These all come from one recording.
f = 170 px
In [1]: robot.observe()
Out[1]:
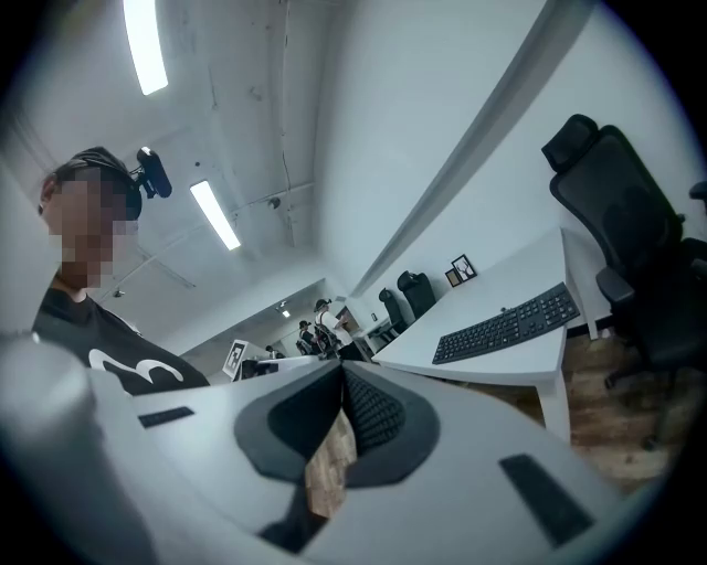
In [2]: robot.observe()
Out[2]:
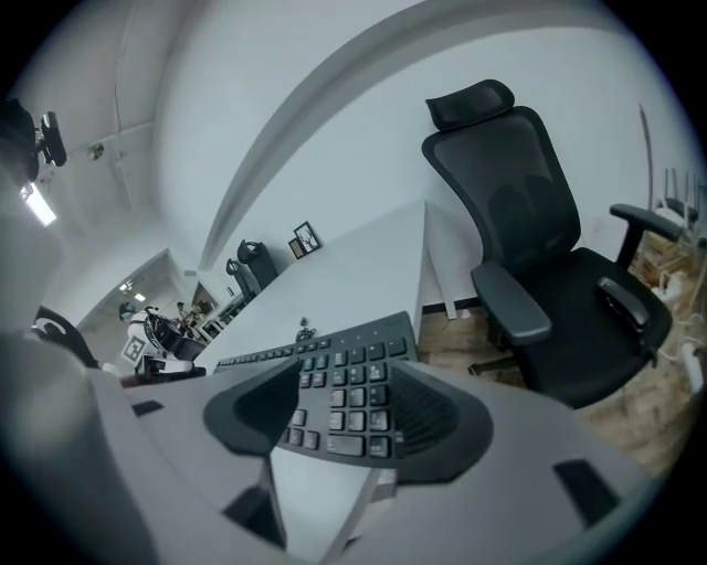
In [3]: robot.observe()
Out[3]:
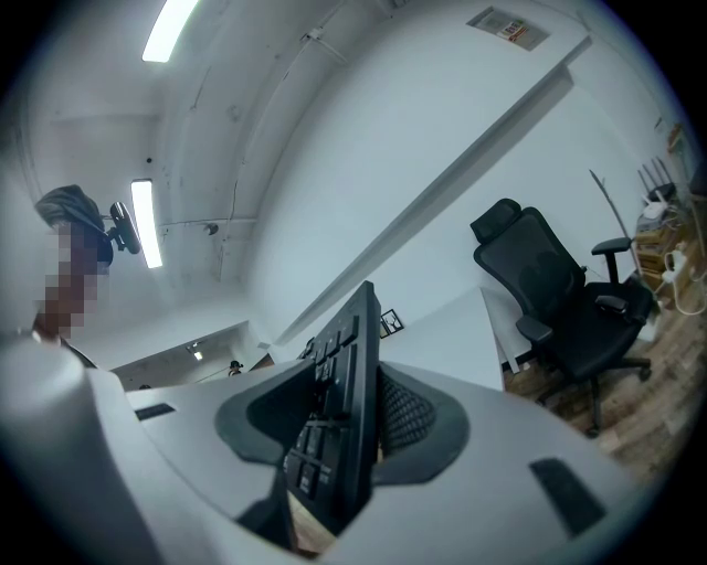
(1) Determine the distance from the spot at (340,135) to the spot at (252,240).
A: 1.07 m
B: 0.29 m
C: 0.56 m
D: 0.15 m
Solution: A: 1.07 m
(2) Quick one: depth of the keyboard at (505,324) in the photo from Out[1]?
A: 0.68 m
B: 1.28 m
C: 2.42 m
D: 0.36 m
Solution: D: 0.36 m
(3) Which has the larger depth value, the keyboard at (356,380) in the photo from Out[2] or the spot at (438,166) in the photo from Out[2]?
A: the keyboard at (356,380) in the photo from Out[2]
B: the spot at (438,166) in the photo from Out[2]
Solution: B: the spot at (438,166) in the photo from Out[2]
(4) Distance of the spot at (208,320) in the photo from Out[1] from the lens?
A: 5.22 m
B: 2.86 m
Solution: B: 2.86 m
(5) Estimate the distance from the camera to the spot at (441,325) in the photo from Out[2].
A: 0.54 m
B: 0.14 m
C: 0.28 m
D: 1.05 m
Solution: D: 1.05 m
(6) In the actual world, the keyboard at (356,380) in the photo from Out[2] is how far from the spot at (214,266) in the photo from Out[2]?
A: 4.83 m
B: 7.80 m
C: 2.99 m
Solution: C: 2.99 m
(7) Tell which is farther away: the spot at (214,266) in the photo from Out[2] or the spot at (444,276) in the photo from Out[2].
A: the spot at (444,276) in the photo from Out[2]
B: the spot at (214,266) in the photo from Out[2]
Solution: B: the spot at (214,266) in the photo from Out[2]
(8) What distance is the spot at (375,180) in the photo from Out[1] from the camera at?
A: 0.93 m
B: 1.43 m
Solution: B: 1.43 m
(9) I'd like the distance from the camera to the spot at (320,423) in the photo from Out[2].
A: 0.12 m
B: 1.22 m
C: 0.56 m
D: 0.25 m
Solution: A: 0.12 m
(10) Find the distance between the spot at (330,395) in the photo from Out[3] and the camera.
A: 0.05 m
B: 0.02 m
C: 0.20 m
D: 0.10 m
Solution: D: 0.10 m
